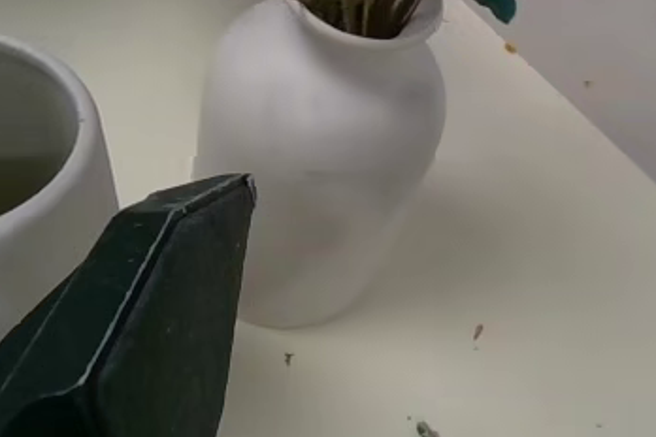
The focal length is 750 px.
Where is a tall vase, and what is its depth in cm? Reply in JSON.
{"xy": [325, 112], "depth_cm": 21.3}
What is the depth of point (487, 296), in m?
0.326
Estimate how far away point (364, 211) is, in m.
0.240
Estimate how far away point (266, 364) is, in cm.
27.3
